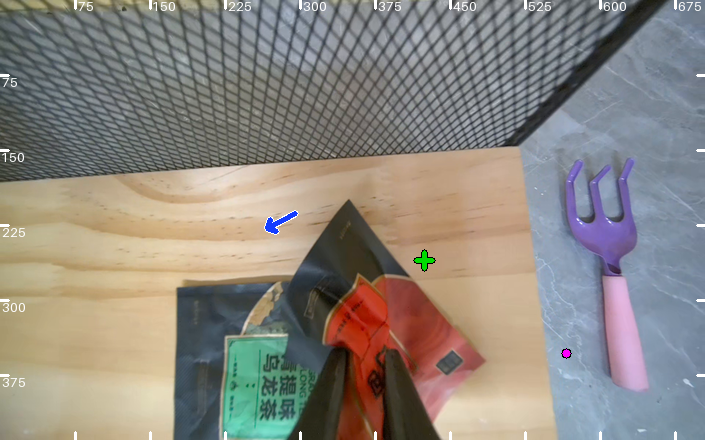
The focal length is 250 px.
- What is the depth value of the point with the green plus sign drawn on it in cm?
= 11.1
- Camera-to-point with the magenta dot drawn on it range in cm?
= 26.1
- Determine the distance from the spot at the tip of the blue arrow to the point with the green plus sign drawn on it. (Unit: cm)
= 7.4
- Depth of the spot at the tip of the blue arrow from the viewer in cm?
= 11.7
